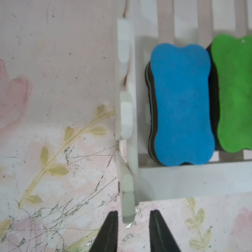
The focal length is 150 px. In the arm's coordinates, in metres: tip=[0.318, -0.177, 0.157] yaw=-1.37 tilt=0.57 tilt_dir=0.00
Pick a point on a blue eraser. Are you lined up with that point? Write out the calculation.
Blue eraser: pixel (181, 104)
Where the gripper would land: (134, 219)
Error right in the image ≈ 0.028 m
Error up in the image ≈ 0.066 m
Image right, in the arm's axes = (cos(yaw), sin(yaw)) = (cos(-1.37), sin(-1.37)) = (0.199, -0.980)
Image up, in the arm's axes = (-sin(yaw), cos(yaw)) = (0.980, 0.199)
Move = error right · image right + error up · image up = 0.028 · (0.199, -0.980) + 0.066 · (0.980, 0.199) = (0.070, -0.014) m
New position = tip + move = (0.318, -0.177) + (0.070, -0.014) = (0.388, -0.191) m
Length of the move = √(0.070² + (-0.014)²) = 0.071 m
Lined up (within 0.02 m)? 0.071 ≥ 0.02, so no
